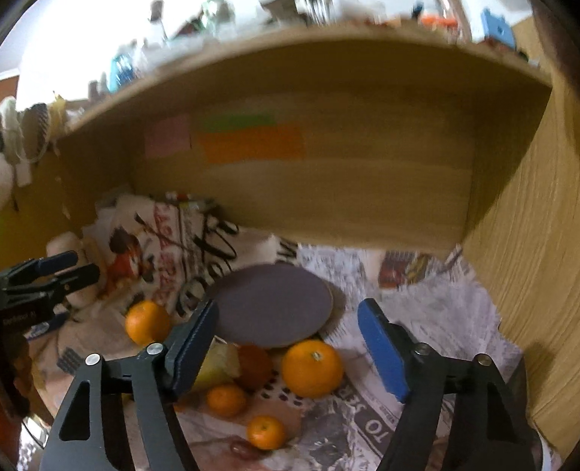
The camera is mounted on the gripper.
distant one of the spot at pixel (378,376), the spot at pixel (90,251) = the spot at pixel (90,251)
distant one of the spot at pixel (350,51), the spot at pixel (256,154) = the spot at pixel (256,154)
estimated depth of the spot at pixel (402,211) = 15.2 in
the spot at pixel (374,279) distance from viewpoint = 15.7 in
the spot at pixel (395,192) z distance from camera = 14.8 in
